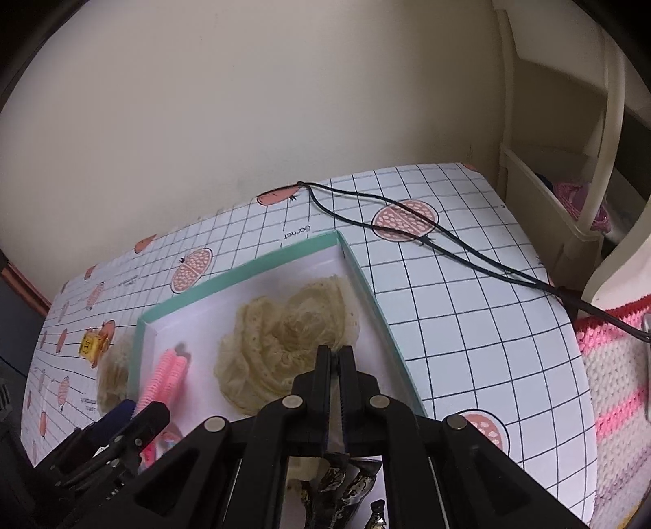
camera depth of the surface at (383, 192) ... 268 mm.
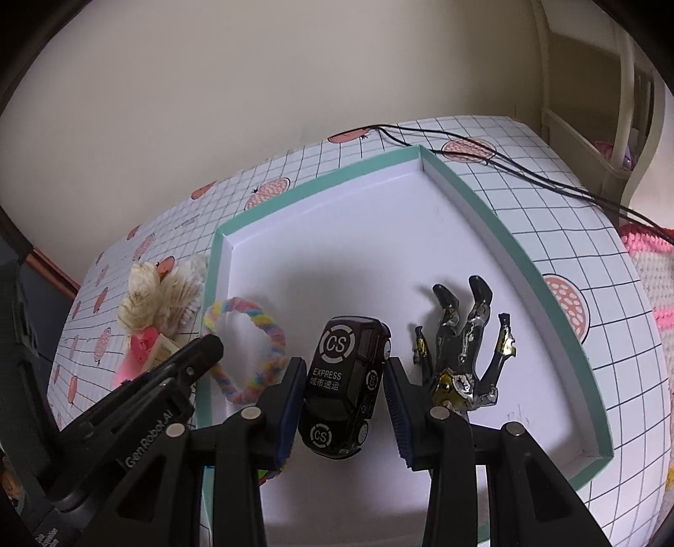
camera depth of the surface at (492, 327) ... 139 mm.
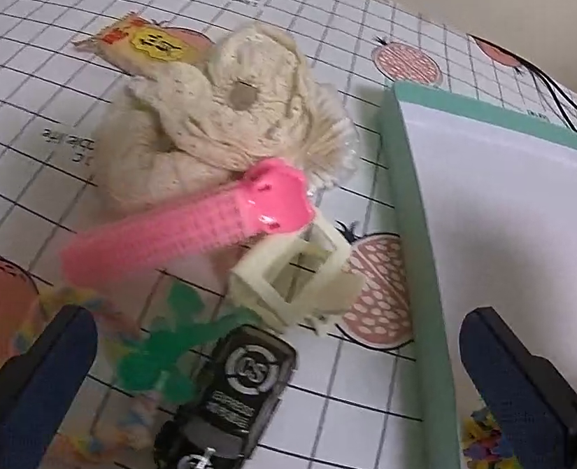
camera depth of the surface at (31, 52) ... 243 mm.
